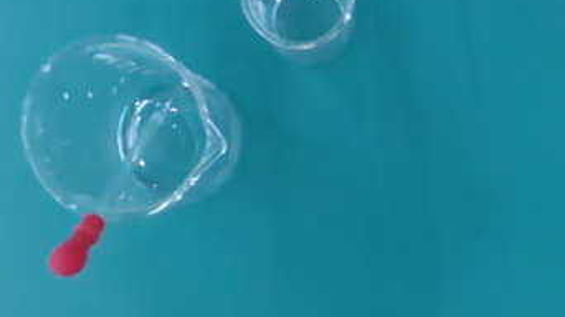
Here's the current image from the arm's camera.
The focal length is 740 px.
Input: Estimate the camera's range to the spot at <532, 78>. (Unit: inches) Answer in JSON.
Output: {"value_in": 17.4}
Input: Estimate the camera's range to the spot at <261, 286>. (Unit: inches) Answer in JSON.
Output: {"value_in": 18.2}
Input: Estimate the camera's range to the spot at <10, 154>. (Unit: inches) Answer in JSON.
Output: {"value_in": 19.1}
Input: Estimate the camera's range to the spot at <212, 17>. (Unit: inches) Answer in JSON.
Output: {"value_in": 18.4}
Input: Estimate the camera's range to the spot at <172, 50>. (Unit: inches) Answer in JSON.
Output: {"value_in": 18.6}
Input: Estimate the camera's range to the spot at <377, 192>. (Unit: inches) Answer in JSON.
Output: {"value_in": 17.8}
